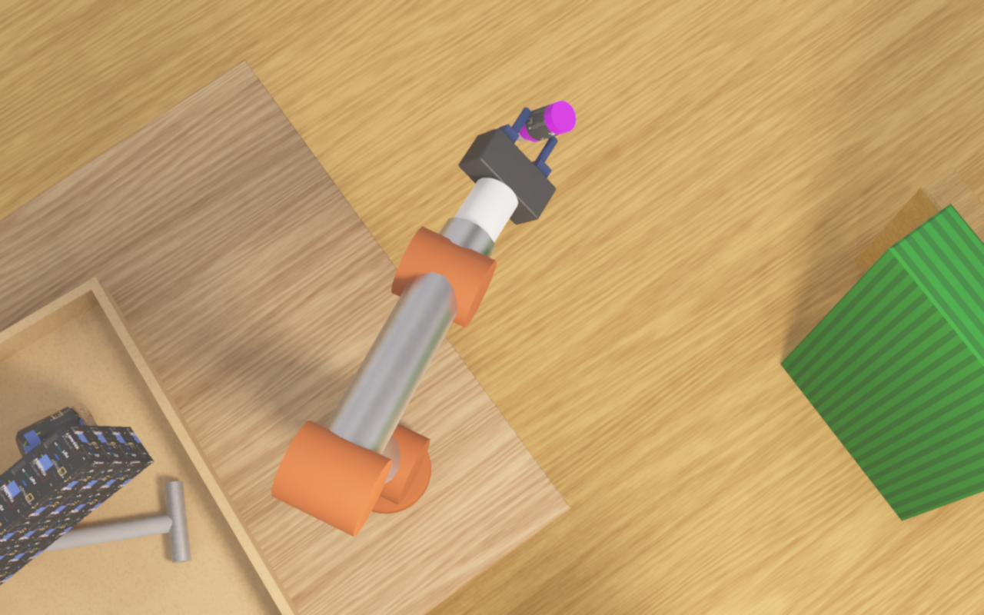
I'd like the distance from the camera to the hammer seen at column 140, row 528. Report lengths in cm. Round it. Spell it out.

Two hundred fourteen centimetres.

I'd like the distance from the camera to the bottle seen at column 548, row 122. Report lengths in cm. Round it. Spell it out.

Two hundred six centimetres.

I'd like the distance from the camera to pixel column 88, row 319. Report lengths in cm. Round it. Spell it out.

Two hundred twenty-three centimetres.

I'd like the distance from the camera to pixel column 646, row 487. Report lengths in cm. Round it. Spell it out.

Two hundred seventy-nine centimetres.

